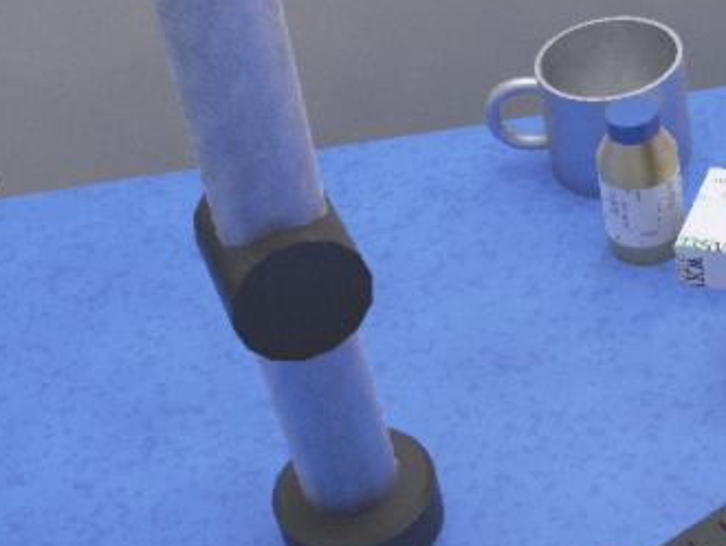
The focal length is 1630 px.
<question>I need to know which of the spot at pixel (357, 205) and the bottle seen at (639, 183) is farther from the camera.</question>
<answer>The spot at pixel (357, 205)</answer>
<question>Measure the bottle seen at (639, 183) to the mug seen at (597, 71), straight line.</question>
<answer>Roughly 15.4 cm</answer>
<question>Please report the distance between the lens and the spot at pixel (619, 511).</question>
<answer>Roughly 83.6 cm</answer>
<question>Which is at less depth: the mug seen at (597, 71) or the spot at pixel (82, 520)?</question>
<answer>The spot at pixel (82, 520)</answer>
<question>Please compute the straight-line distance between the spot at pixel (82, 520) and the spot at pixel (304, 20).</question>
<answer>Roughly 59.9 cm</answer>
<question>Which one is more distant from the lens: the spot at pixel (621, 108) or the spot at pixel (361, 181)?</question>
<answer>The spot at pixel (361, 181)</answer>
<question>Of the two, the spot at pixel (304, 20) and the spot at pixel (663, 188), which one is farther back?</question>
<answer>The spot at pixel (304, 20)</answer>
